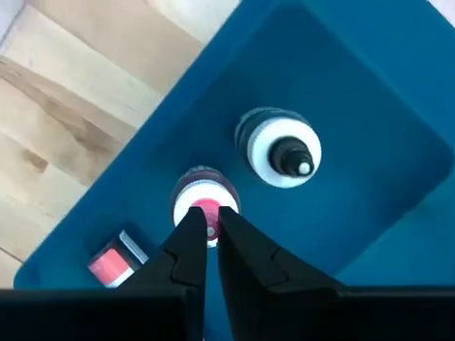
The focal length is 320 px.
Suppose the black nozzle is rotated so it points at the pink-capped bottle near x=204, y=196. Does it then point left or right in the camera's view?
left
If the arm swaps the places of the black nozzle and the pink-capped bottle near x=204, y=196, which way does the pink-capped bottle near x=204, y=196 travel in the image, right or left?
right
